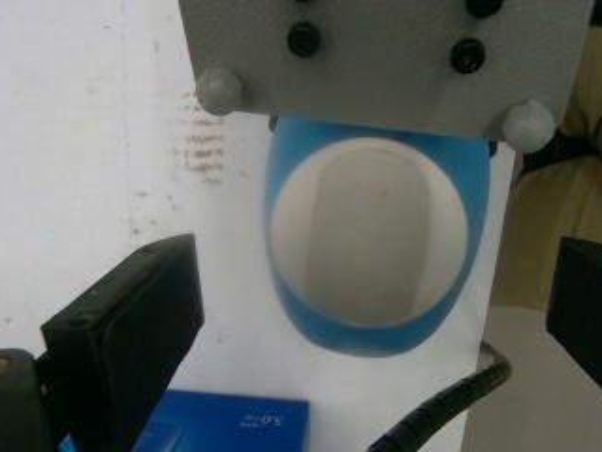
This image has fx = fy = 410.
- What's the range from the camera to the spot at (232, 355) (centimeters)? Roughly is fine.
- 36 cm
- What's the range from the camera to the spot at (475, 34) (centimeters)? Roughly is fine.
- 8 cm
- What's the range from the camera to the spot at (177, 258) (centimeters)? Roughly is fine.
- 9 cm
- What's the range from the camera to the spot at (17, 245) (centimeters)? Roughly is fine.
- 36 cm
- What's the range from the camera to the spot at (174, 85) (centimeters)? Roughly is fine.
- 32 cm
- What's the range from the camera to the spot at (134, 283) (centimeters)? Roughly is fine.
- 8 cm
